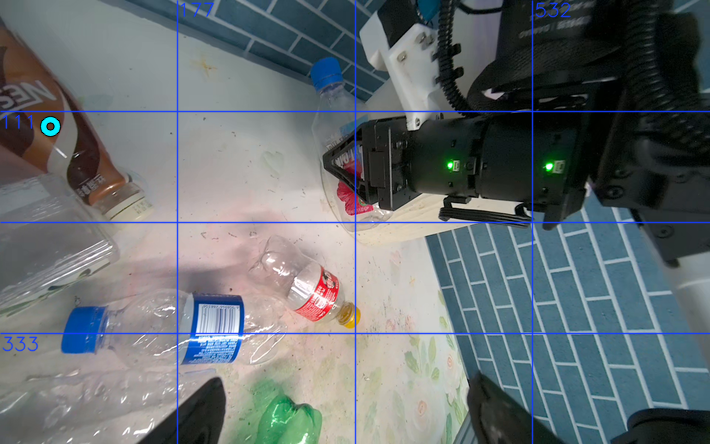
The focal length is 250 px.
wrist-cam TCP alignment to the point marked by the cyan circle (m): left 0.21, up 0.08
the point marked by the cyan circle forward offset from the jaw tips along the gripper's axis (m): 0.13
